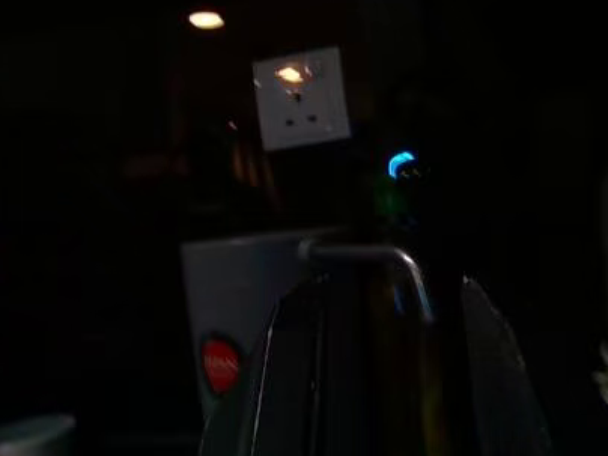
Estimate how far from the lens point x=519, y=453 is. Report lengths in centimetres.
7.5
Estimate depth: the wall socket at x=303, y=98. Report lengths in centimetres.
53.5
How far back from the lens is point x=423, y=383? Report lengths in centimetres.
44.5
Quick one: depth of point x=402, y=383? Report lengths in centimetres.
44.4
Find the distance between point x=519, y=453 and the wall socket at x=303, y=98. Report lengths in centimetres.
48.3
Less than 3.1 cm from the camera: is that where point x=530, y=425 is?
no
